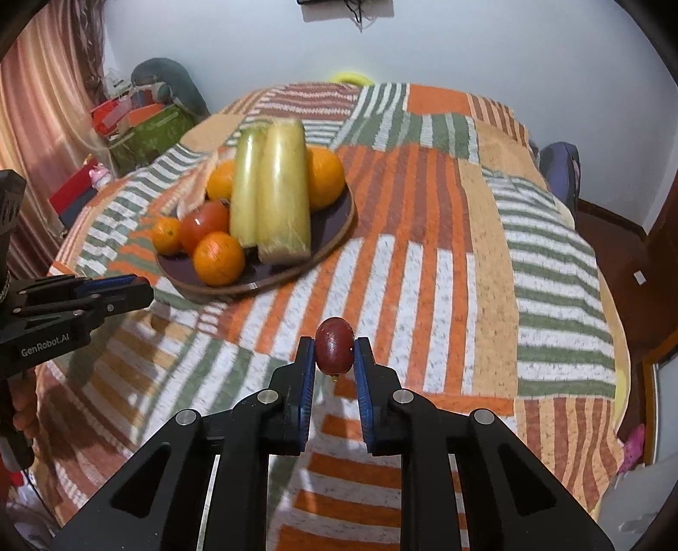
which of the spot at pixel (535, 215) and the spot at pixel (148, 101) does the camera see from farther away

the spot at pixel (148, 101)

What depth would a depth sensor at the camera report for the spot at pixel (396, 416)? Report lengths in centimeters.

7.1 centimetres

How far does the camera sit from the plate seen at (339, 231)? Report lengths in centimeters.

20.2 centimetres

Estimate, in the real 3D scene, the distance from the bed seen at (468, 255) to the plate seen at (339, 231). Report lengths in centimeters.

10.4 centimetres

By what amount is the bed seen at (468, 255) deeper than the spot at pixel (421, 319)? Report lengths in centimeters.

2.5 centimetres

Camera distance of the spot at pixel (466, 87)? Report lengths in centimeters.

88.3 centimetres

